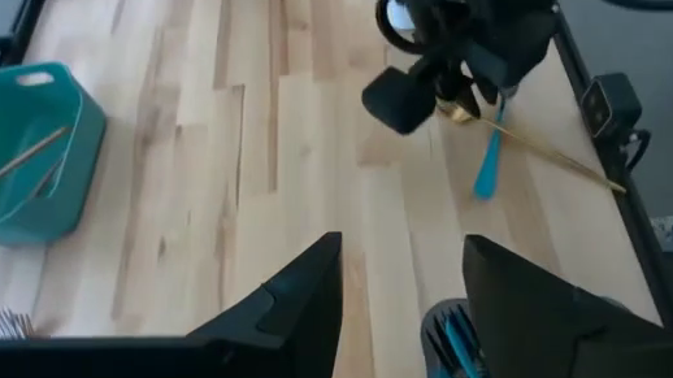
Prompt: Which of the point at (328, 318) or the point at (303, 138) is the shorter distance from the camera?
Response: the point at (328, 318)

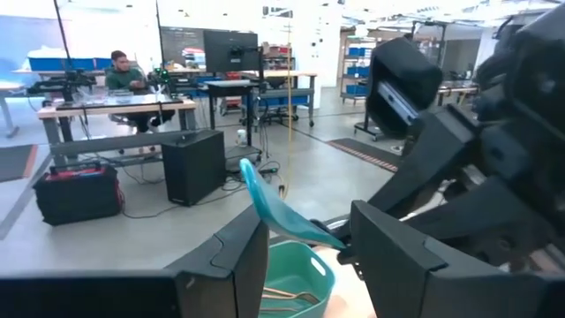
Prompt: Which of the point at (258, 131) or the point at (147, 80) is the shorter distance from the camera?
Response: the point at (147, 80)

